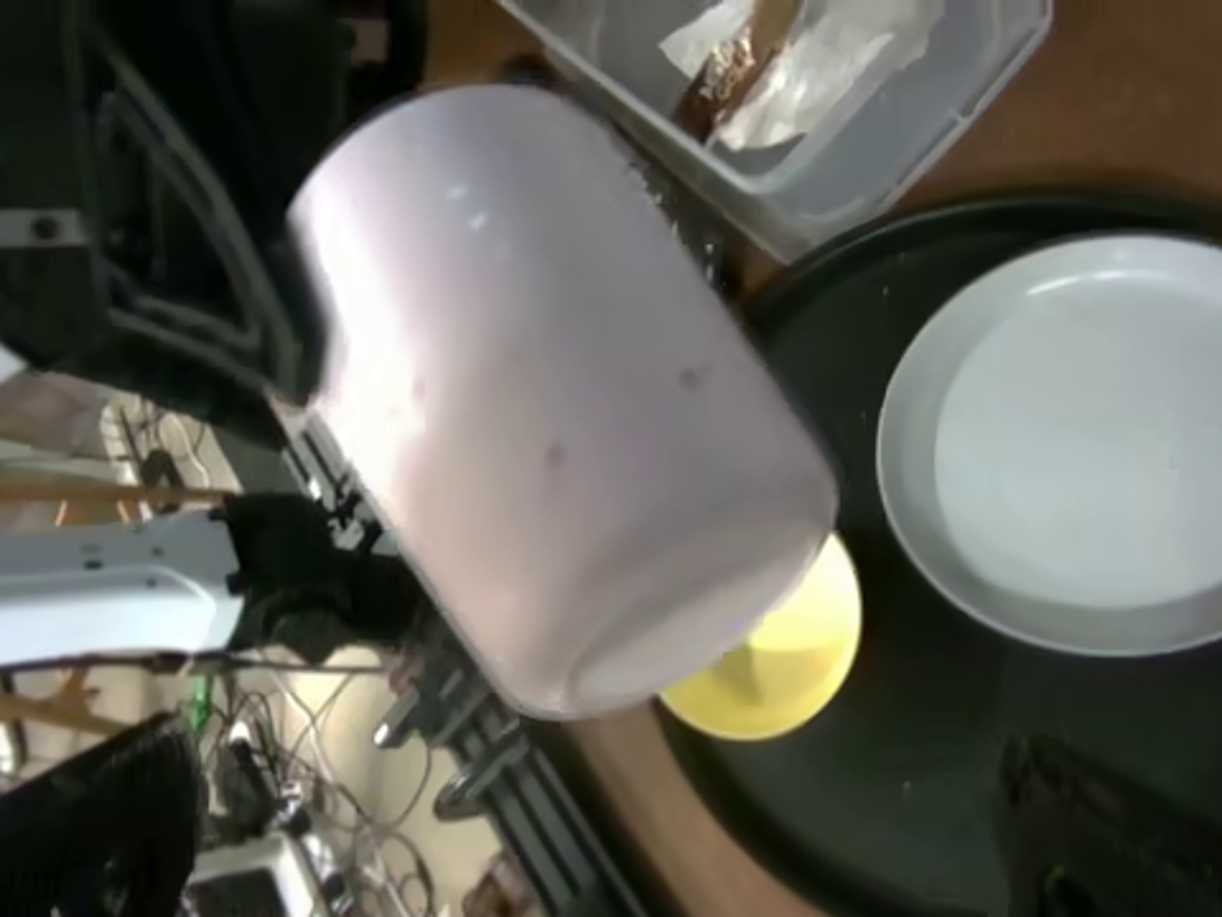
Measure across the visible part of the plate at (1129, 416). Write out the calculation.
True size ≈ 18.7 cm
Opposite edges: (1126, 235), (1126, 653)
Apparent size = 653 - 235 = 418 px
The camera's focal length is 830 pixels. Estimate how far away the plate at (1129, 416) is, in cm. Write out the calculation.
Distance from the camera = focal length × true size / apparent size = 830 × 18.7 / 418 = 37.1 cm
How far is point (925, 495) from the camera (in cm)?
41.2
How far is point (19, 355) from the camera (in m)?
0.26
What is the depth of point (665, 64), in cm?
57.1
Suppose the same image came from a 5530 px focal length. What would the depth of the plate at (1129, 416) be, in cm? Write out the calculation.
Distance from the camera = focal length × true size / apparent size = 5530 × 18.7 / 418 = 247.4 cm
